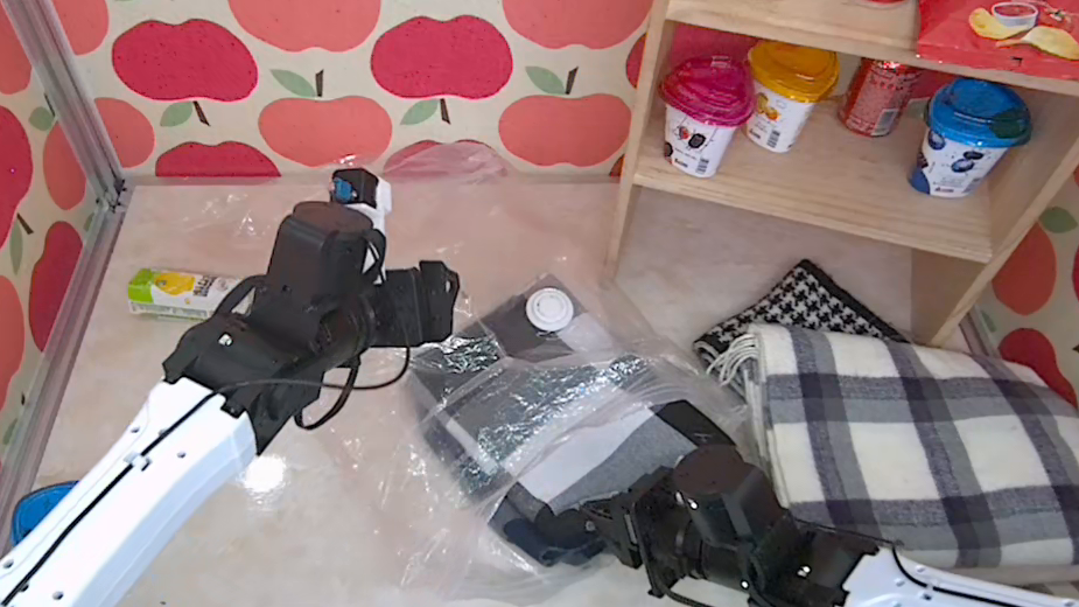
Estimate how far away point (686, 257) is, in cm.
115.7
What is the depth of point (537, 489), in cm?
88.8
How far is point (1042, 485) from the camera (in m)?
0.843
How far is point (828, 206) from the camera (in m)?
0.923
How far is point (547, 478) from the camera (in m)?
0.893
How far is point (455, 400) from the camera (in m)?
0.886
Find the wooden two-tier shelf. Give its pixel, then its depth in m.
(925, 123), 0.861 m
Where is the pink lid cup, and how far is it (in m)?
(703, 97), 0.868 m
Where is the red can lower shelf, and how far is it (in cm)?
(874, 97), 93.0 cm
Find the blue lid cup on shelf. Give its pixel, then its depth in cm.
(971, 121), 83.8 cm
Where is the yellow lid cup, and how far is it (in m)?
(787, 79), 0.895 m
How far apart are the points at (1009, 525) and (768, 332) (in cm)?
28.3
